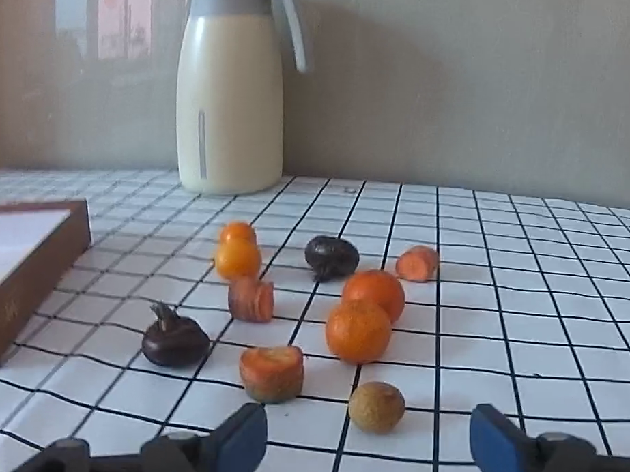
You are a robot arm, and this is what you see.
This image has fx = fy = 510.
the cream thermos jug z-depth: 21 inches
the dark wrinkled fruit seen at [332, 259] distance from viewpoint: 16 inches
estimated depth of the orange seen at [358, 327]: 12 inches
